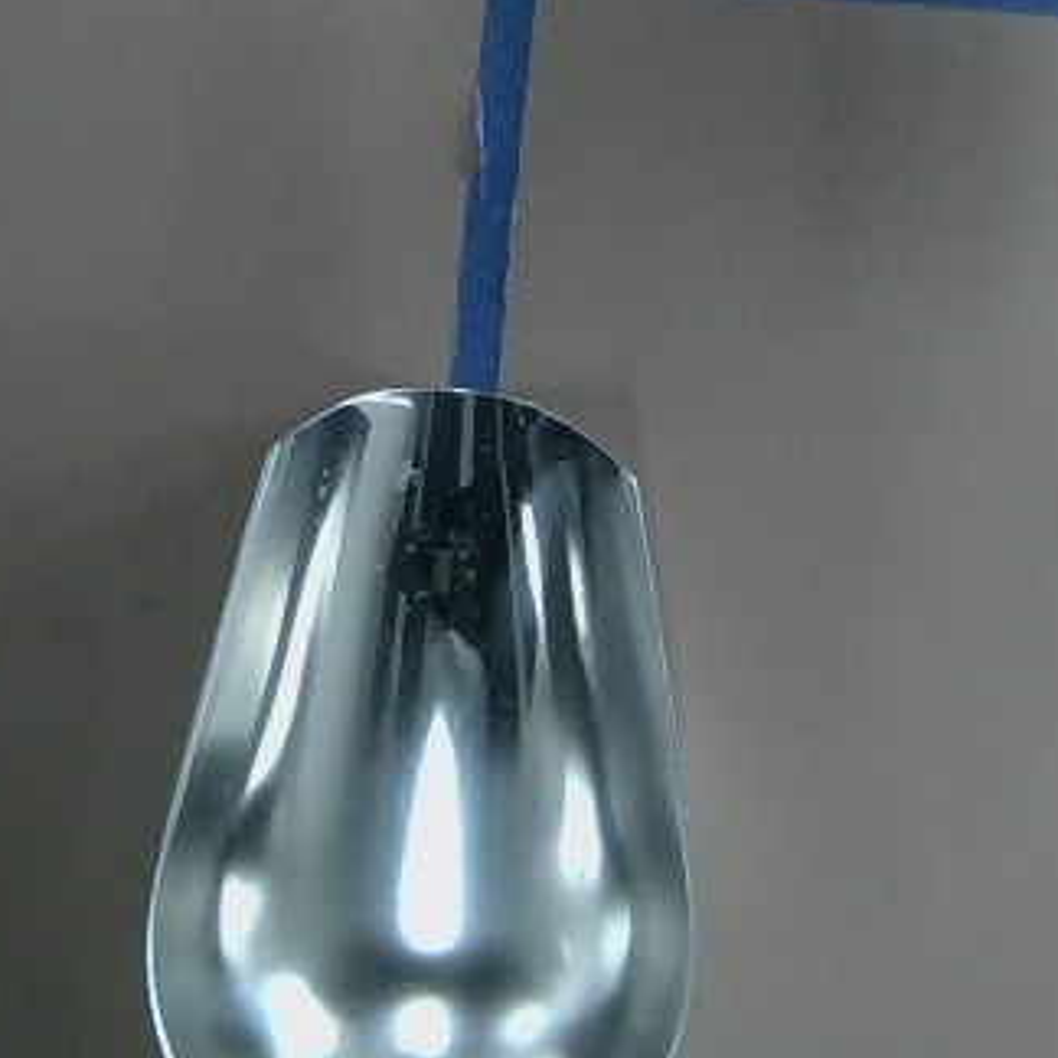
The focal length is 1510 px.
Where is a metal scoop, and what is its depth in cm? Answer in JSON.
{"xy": [422, 938], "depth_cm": 27.2}
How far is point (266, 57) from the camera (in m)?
0.302
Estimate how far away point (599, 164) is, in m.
0.300
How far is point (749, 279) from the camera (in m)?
0.300
